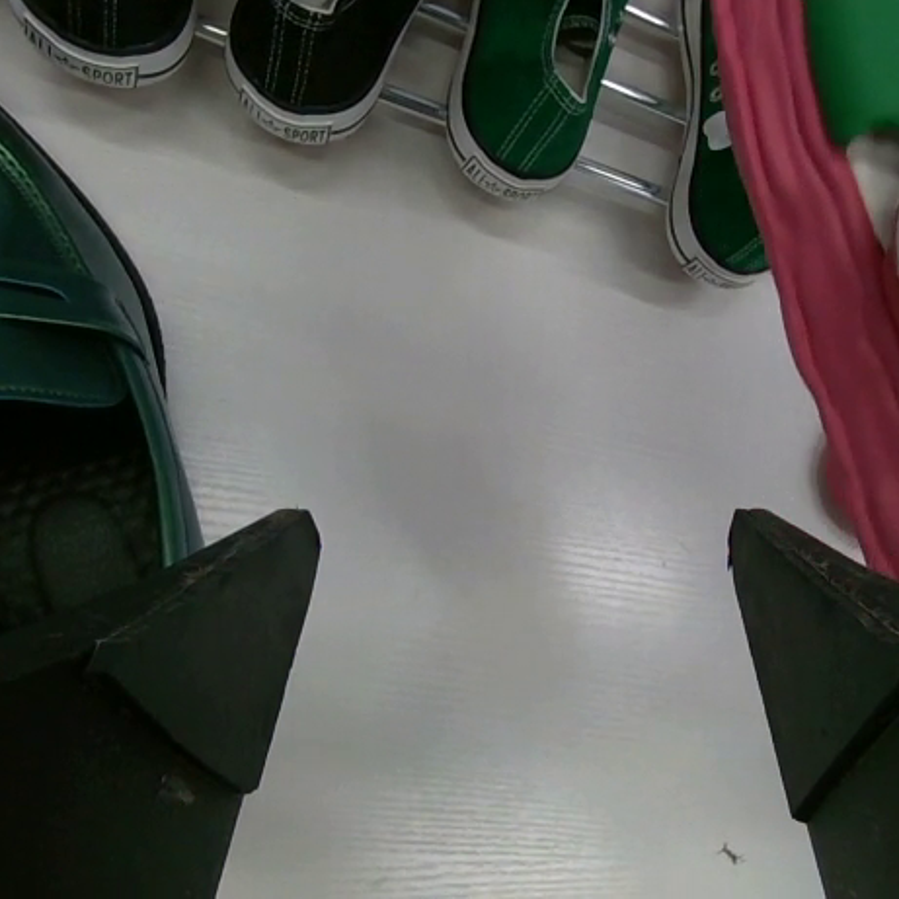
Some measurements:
Sweeping your gaze from the left side of the picture, which of the green sneaker at 539,41 or the black sneaker at 114,22 would you notice earlier?
1. the black sneaker
2. the green sneaker
=> 1. the black sneaker
Which direction, right or left, do you sweep the black sneaker at 114,22 to get it closer to the gripper, as the camera sees it?
1. right
2. left
=> 1. right
